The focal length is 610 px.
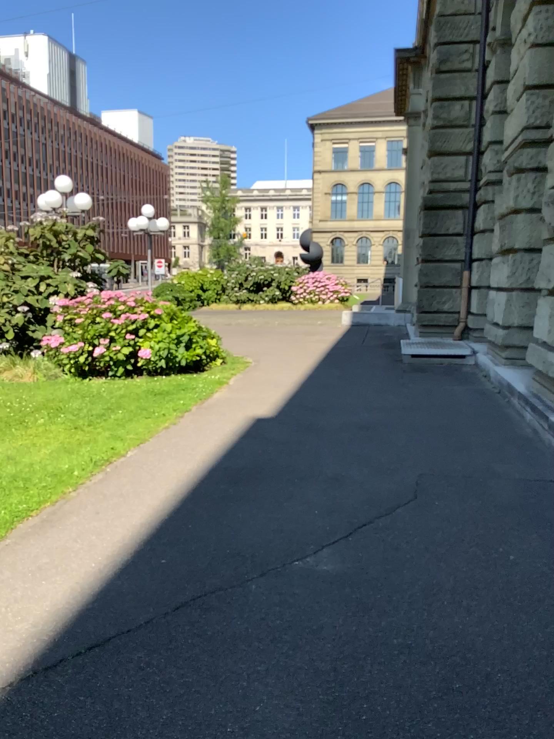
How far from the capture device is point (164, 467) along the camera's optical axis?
15.1 feet

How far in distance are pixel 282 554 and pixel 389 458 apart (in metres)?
1.81

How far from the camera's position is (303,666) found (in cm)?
235

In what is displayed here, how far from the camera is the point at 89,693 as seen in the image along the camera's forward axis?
2.21 m

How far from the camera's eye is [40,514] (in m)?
3.75

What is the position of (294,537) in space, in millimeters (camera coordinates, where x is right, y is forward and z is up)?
(106, 3477, -1008)

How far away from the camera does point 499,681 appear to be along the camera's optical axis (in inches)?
88.4

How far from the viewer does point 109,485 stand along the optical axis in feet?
13.8

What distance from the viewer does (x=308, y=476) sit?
4.47 meters

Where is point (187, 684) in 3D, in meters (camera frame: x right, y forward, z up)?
(-0.33, 2.26, -1.20)

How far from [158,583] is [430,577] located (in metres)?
1.34

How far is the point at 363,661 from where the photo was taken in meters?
2.38

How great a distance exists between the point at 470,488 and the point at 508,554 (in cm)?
99

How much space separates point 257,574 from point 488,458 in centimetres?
252

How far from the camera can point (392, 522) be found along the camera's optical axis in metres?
3.67

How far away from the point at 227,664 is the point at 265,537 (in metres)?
1.13

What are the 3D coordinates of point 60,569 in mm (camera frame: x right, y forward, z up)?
(-1100, 3094, -1059)
